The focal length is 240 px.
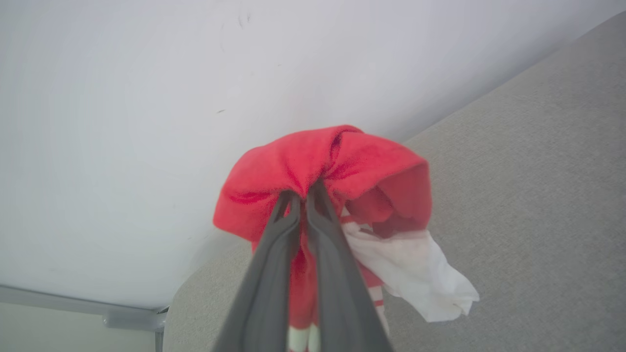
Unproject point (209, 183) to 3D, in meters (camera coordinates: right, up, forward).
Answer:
(-0.208, -0.031, 0.488)

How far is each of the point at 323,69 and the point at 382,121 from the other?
18.0 centimetres

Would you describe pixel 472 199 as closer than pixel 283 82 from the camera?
Yes

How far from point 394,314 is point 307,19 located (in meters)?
0.389

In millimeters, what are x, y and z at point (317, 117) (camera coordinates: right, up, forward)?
(11, 95, 445)

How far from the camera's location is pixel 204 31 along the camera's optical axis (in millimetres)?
308

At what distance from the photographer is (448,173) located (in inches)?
13.66

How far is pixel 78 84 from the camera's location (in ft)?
1.005

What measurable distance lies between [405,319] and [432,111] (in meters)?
0.420

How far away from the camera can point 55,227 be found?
45.6 centimetres

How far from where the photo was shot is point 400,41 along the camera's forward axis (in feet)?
1.268

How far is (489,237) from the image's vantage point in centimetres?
27.5

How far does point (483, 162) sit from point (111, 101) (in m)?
0.539

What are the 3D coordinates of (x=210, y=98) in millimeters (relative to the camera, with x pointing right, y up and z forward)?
(-156, 109, 370)

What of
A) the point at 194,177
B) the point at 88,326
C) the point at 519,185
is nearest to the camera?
the point at 519,185

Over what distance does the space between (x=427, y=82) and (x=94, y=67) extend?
533 millimetres

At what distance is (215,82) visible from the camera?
35.5 centimetres

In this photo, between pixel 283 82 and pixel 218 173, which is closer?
pixel 283 82

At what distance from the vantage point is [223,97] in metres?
0.374

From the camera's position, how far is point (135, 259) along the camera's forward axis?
0.591 m

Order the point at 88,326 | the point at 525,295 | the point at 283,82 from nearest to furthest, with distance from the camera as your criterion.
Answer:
1. the point at 525,295
2. the point at 283,82
3. the point at 88,326

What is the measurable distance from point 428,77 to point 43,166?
68.4cm

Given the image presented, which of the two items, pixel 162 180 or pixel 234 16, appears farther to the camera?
pixel 162 180
